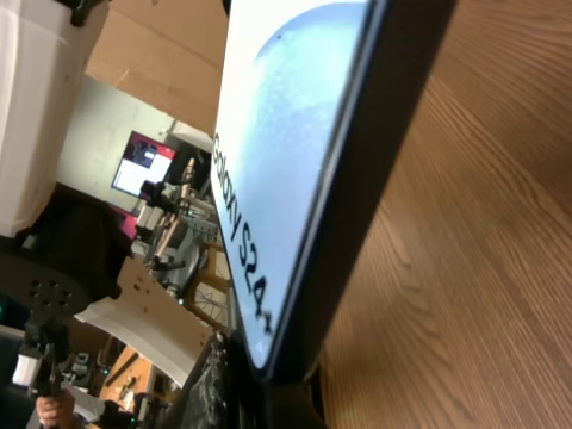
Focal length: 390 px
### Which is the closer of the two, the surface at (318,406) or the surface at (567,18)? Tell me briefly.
I'd say the surface at (567,18).

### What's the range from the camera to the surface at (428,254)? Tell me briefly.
0.471 m or so.

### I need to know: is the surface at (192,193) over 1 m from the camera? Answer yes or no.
yes

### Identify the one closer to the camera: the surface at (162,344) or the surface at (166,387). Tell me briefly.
The surface at (162,344) sits closer.

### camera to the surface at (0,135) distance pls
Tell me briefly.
Its depth is about 0.229 m.

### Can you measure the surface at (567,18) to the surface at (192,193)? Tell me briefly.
I'd say 2.428 m.

